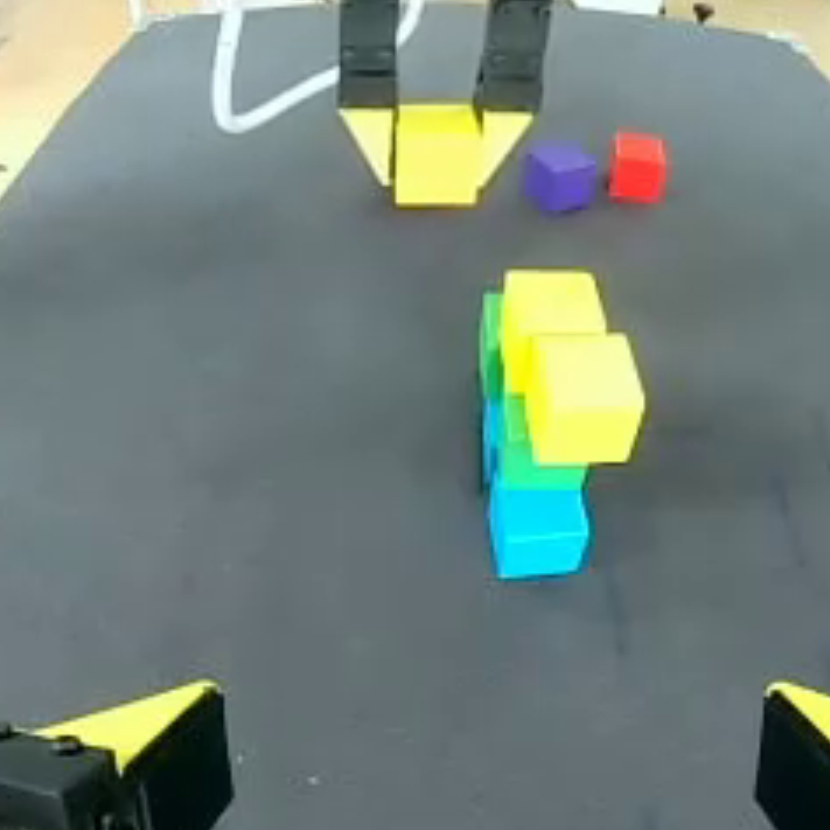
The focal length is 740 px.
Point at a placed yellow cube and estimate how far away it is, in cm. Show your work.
Pixel: (439, 138)
Edge pixels: (393, 155), (485, 155)
Apparent size = 485 - 393 = 92 px
Real size ≈ 3.4 cm
Distance = focal length · real size / apparent size = 740 · 3.4 / 92 = 27.3 cm
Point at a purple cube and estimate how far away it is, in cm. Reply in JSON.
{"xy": [562, 173], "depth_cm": 40.1}
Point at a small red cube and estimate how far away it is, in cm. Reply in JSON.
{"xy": [642, 155], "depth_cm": 41.5}
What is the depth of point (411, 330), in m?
0.351
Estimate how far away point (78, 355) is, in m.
0.324
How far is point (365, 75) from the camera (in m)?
0.237
